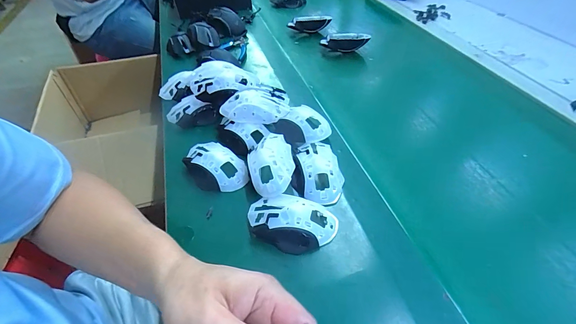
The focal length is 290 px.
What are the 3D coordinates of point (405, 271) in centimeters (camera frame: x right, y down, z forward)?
(14.2, 13.2, 35.6)

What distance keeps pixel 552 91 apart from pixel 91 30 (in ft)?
5.156

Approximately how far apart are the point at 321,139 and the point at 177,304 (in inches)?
13.02

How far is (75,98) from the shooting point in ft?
3.089

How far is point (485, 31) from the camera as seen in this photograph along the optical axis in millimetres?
778

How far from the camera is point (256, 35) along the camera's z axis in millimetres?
824

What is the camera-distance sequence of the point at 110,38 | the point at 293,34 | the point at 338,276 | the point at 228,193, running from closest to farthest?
1. the point at 338,276
2. the point at 228,193
3. the point at 293,34
4. the point at 110,38

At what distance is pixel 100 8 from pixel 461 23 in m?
1.358

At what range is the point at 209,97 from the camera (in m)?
0.539

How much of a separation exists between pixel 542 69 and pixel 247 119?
67.3 centimetres

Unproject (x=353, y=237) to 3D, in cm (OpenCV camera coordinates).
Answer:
(8.4, 9.7, 38.0)

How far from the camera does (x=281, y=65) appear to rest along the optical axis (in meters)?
0.725

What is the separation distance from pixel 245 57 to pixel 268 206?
0.505 metres

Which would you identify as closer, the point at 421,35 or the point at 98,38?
the point at 421,35

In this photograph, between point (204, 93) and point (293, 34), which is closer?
point (204, 93)

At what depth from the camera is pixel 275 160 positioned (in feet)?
1.353

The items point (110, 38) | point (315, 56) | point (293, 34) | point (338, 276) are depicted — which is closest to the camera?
point (338, 276)

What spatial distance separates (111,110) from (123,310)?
0.824 metres

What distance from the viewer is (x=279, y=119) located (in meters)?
0.495

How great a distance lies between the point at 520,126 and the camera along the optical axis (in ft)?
1.984

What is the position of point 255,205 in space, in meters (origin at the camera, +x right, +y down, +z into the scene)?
(-0.044, 0.060, 0.406)

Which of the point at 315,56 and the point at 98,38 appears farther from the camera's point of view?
the point at 98,38

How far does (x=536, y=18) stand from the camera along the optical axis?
94.9 cm
